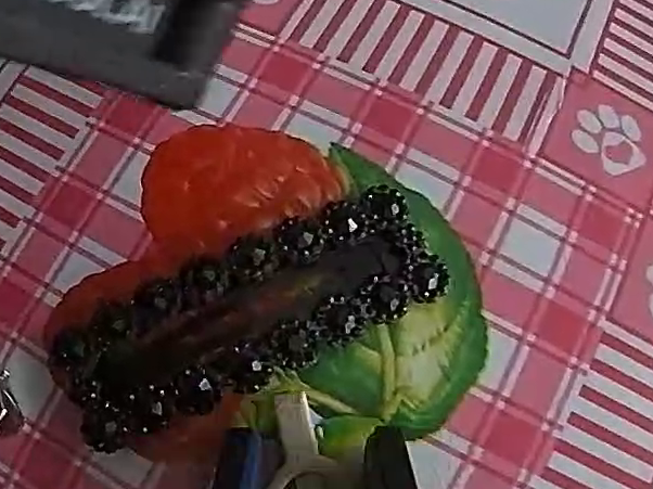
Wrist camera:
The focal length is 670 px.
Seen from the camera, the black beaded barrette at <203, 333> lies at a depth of 12.7 cm.
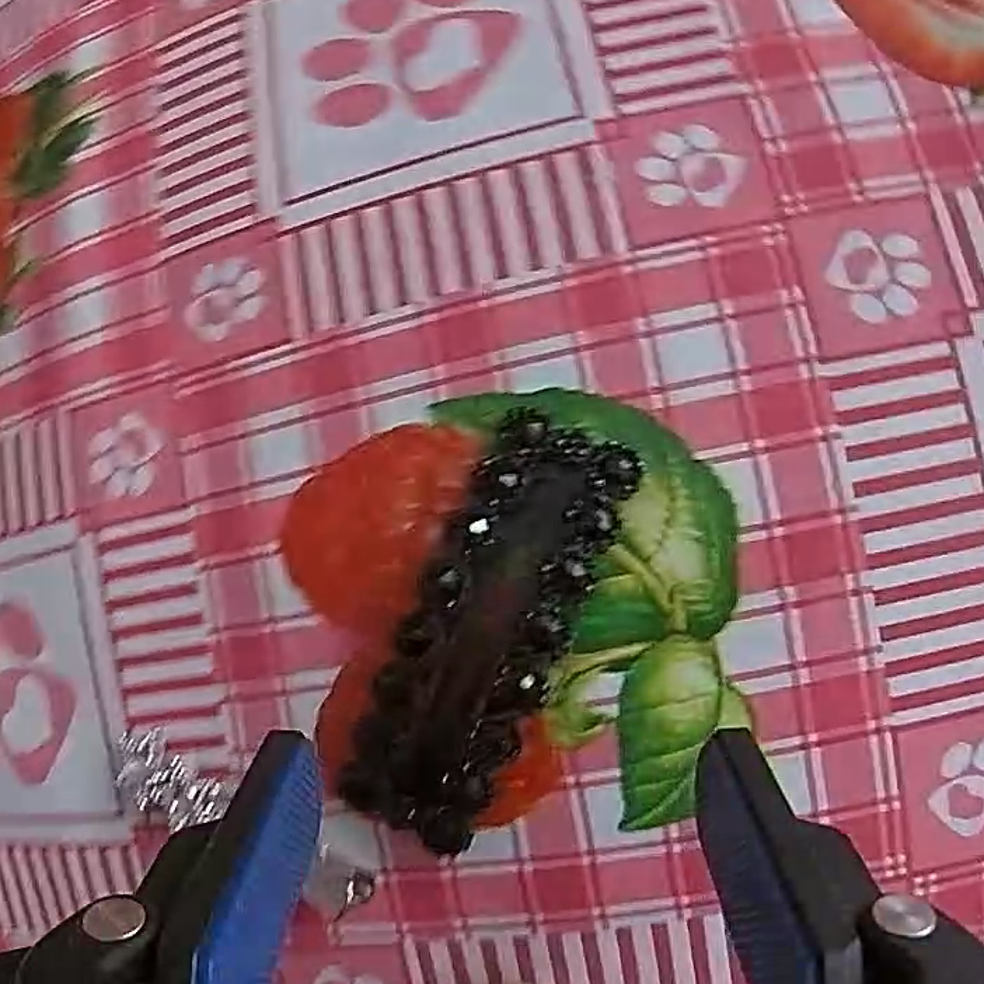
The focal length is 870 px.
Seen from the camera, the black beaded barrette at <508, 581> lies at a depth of 14.7 cm.
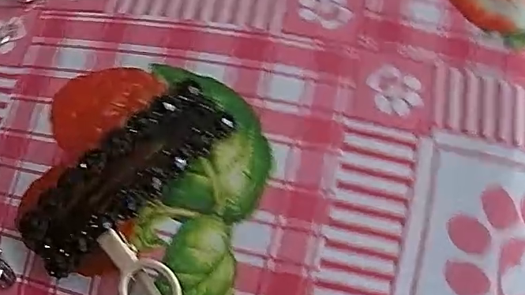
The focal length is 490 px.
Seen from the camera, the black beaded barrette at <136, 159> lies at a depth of 15.7 cm.
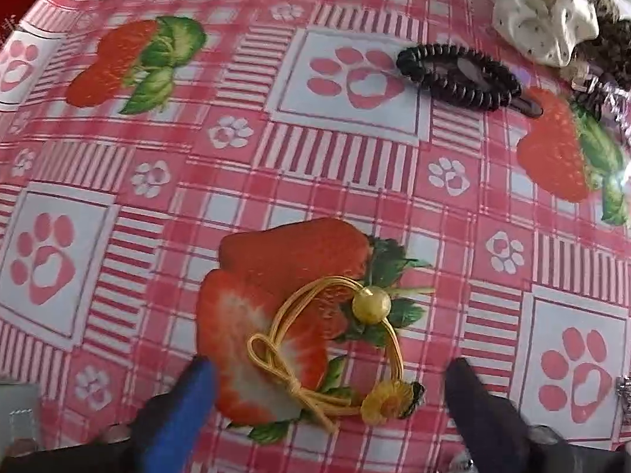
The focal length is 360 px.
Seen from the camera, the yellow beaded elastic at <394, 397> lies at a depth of 11.2 cm.
